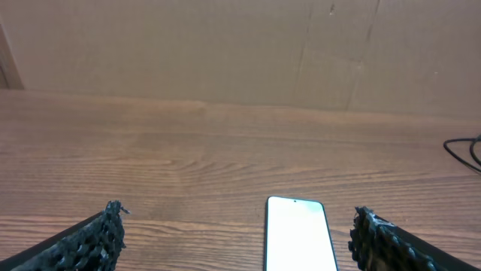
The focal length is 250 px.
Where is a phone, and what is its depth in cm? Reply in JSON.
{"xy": [299, 248], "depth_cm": 26.9}
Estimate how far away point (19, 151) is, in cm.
39.0
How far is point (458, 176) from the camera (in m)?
0.416
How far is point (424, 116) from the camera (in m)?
0.639
